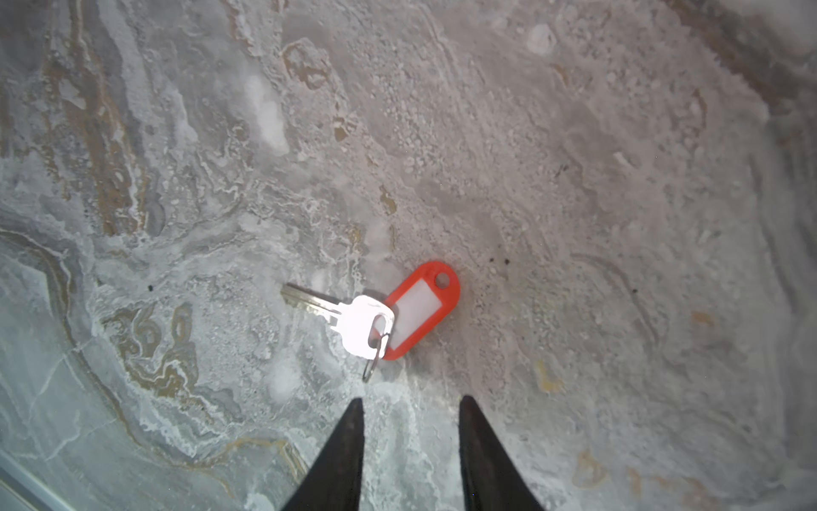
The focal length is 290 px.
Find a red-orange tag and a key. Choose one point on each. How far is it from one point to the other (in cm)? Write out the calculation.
Red-orange tag: at (421, 302), depth ≈ 12.4 cm
Key: at (350, 318), depth ≈ 12.8 cm
Gap in the image plane ≈ 3.2 cm
Depth gap = 12.8 - 12.4 = 0.4 cm
Total distance = √(gap in the image plane² + depth gap²) = √(3.2² + 0.4²) = 3.2 cm
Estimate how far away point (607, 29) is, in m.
0.107
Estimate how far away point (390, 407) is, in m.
0.131
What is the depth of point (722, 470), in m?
0.117
